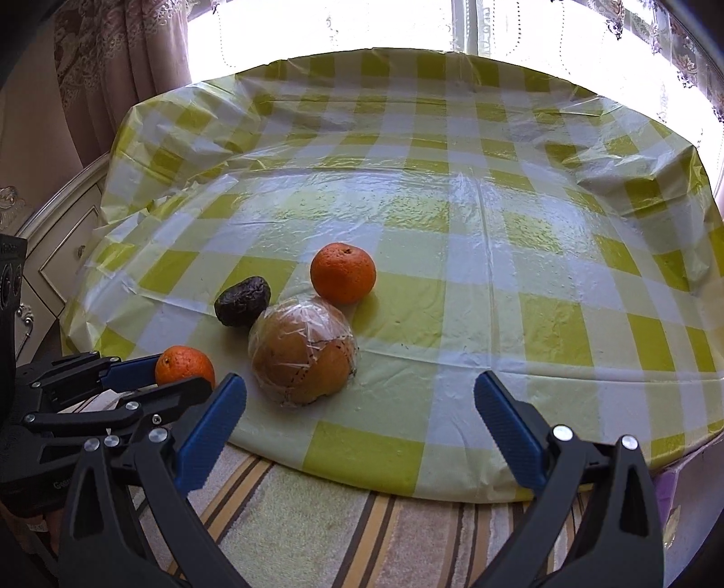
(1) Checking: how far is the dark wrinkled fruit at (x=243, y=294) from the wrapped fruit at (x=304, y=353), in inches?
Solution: Roughly 2.3 inches in a straight line.
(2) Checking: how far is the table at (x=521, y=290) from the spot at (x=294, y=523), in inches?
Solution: Roughly 8.0 inches in a straight line.
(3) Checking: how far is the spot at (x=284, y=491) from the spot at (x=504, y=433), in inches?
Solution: Roughly 4.1 inches in a straight line.
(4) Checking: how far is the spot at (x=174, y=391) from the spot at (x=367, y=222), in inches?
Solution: Roughly 7.9 inches in a straight line.
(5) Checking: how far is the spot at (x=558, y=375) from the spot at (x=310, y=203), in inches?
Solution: Roughly 10.5 inches in a straight line.
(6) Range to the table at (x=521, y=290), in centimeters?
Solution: About 18.0 centimeters.
